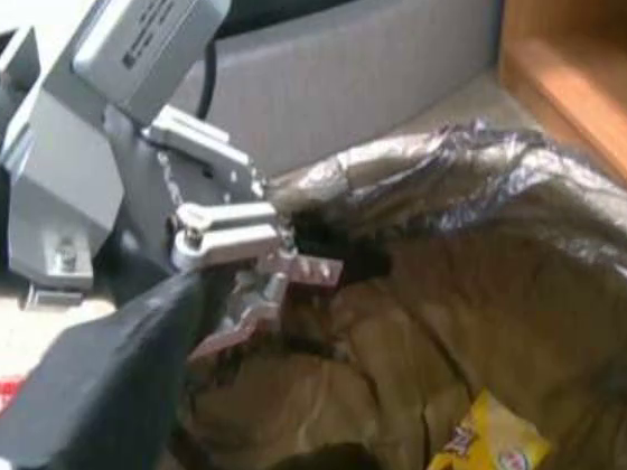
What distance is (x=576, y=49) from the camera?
3.397 feet

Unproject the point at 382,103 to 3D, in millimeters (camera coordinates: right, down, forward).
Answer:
(126, -175, 983)

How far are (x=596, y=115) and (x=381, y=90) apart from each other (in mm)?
377

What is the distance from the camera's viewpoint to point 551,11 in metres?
1.042

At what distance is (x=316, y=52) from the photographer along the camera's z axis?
880 millimetres

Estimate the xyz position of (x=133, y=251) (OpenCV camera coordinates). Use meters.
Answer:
(-0.077, 0.006, 0.247)

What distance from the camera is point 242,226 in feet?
0.858

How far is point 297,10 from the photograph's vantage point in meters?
0.871

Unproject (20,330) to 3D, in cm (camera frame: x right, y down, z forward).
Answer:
(-41.9, 10.6, 82.8)

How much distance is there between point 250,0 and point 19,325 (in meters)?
0.488

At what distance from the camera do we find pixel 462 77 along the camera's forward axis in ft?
3.463

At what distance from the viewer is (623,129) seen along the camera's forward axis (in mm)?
876

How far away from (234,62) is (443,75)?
411 mm

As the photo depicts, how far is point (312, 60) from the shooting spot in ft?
2.902

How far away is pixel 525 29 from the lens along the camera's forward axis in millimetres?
1041
